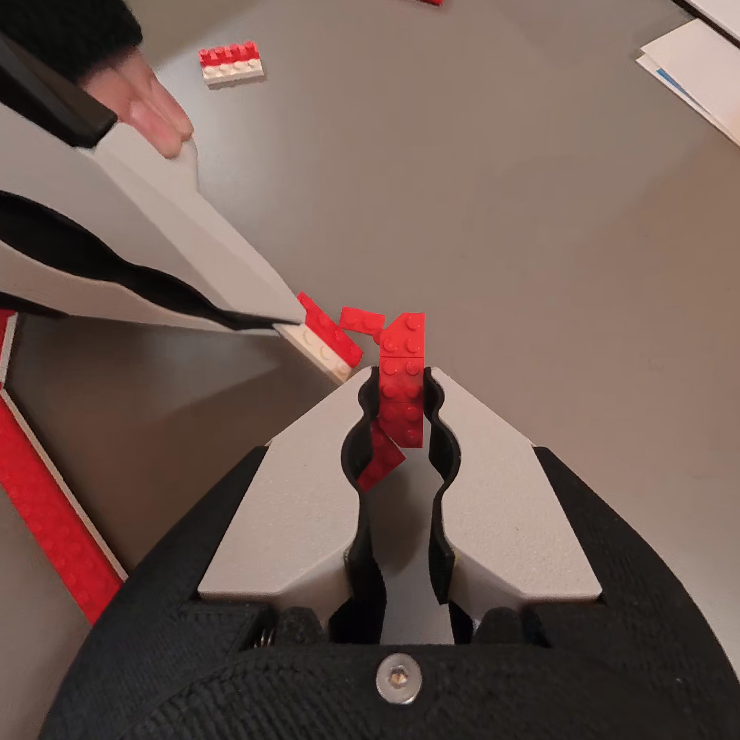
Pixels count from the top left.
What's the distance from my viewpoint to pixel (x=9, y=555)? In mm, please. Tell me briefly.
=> Pixel (x=9, y=555) lies at roughly 163 mm from the camera.
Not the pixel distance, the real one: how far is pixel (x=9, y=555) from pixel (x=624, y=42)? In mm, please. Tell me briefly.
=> distance from pixel (x=9, y=555) to pixel (x=624, y=42) is roughly 412 mm
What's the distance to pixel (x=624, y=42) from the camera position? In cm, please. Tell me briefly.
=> In this image, the depth of pixel (x=624, y=42) is roughly 24.5 cm.
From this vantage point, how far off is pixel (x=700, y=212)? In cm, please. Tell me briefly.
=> In camera coordinates, pixel (x=700, y=212) has a depth of 20.3 cm.
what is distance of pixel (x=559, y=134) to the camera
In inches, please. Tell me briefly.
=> The depth of pixel (x=559, y=134) is 8.8 in.
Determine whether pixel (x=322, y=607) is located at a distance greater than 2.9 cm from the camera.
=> yes
